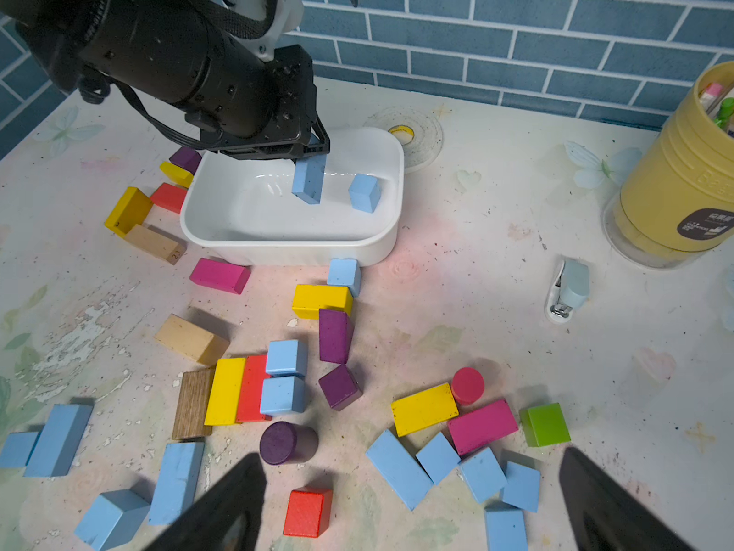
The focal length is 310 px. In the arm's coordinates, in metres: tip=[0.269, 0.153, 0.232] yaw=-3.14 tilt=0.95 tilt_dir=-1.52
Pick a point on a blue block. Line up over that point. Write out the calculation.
Blue block: at (389, 456)
Going straight down, the gripper lands at: (419, 463)
Gap right in the image ~ -0.027 m
Gap up in the image ~ 0.005 m
Image right, in the arm's axes = (cos(yaw), sin(yaw)) = (cos(-3.14), sin(-3.14)) = (-1.000, -0.002)
Image up, in the arm's axes = (-sin(yaw), cos(yaw)) = (0.002, -1.000)
Move = gap right * image right + gap up * image up = -0.027 * (-1.000, -0.002) + 0.005 * (0.002, -1.000) = (0.027, -0.005) m
Target = tip + move = (0.269, 0.153) + (0.027, -0.005) = (0.296, 0.148) m
Length of the move = sqrt(0.027**2 + (-0.005)**2) = 0.027 m
Lined up to begin with (within 0.02 m)? 0.027 >= 0.02, so no
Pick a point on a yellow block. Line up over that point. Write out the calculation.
Yellow block: at (425, 408)
Going straight down, the gripper lands at: (419, 463)
Gap right in the image ~ 0.007 m
Gap up in the image ~ 0.043 m
Image right, in the arm's axes = (cos(yaw), sin(yaw)) = (cos(-3.14), sin(-3.14)) = (-1.000, -0.002)
Image up, in the arm's axes = (-sin(yaw), cos(yaw)) = (0.002, -1.000)
Move = gap right * image right + gap up * image up = 0.007 * (-1.000, -0.002) + 0.043 * (0.002, -1.000) = (-0.007, -0.043) m
Target = tip + move = (0.269, 0.153) + (-0.007, -0.043) = (0.262, 0.110) m
Length of the move = sqrt((-0.007)**2 + (-0.043)**2) = 0.044 m
Lined up to begin with (within 0.02 m)? 0.044 >= 0.02, so no
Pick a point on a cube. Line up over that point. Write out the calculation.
Cube: at (545, 427)
Going straight down, the gripper lands at: (419, 463)
Gap right in the image ~ 0.111 m
Gap up in the image ~ 0.027 m
Image right, in the arm's axes = (cos(yaw), sin(yaw)) = (cos(-3.14), sin(-3.14)) = (-1.000, -0.002)
Image up, in the arm's axes = (-sin(yaw), cos(yaw)) = (0.002, -1.000)
Move = gap right * image right + gap up * image up = 0.111 * (-1.000, -0.002) + 0.027 * (0.002, -1.000) = (-0.111, -0.027) m
Target = tip + move = (0.269, 0.153) + (-0.111, -0.027) = (0.158, 0.126) m
Length of the move = sqrt((-0.111)**2 + (-0.027)**2) = 0.114 m
Lined up to begin with (within 0.02 m)? 0.114 >= 0.02, so no
